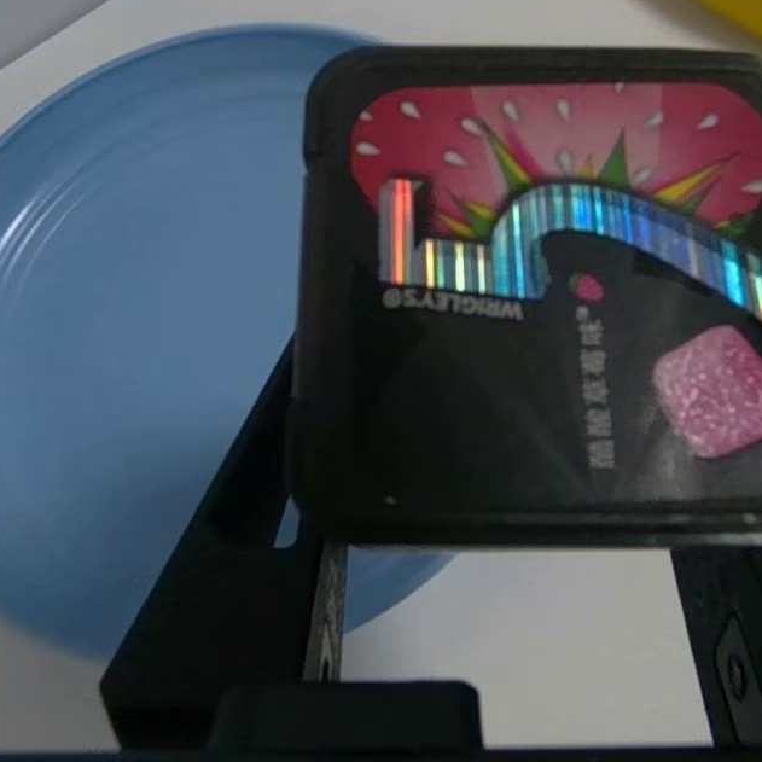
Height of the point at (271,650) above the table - 5.7 in.
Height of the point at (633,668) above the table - 0.0 in.
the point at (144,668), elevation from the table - 5.8 in.
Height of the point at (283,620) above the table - 5.6 in.
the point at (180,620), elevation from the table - 5.6 in.
